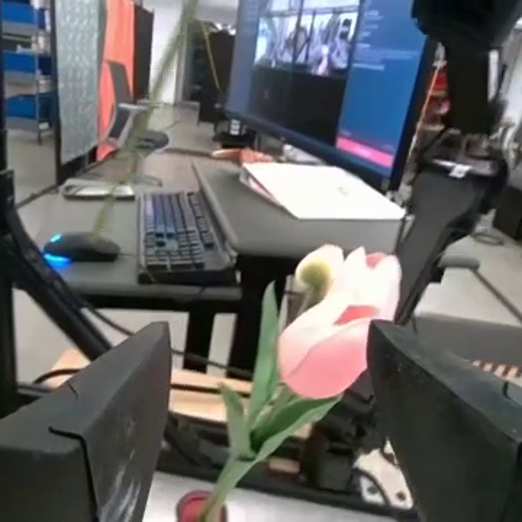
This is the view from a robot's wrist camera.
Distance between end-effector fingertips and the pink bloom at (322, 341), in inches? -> 2.5
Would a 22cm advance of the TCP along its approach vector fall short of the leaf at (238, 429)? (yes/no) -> no
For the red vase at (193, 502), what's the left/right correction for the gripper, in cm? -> left 3.5
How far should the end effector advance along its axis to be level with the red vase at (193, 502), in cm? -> 16.0
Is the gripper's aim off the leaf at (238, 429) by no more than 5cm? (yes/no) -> no
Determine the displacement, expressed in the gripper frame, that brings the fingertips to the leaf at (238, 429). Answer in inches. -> left 0.2, then down 3.9, then forward 3.5
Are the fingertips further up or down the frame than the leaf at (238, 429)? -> up
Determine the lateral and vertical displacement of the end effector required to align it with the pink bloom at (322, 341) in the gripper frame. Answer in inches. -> right 0.9, then down 1.2
